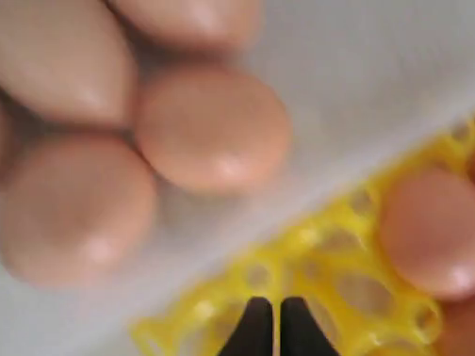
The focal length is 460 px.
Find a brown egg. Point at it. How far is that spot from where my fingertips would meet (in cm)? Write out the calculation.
Where the fingertips would meet: pixel (282, 329), depth ≈ 12.0 cm
Brown egg: pixel (76, 206), depth ≈ 14.5 cm
Ahead = object depth − fingertip depth = 14.5 − 12.0 = 2.5 cm
Right of the fingertips ≈ -6.4 cm
Down from the fingertips ≈ -3.2 cm
Total distance = √(ahead² + right² + down²) = √(2.5² + (-6.4)² + (-3.2)²) = 7.6 cm
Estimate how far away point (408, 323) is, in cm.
18.2
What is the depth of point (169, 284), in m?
0.183
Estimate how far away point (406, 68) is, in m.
0.205
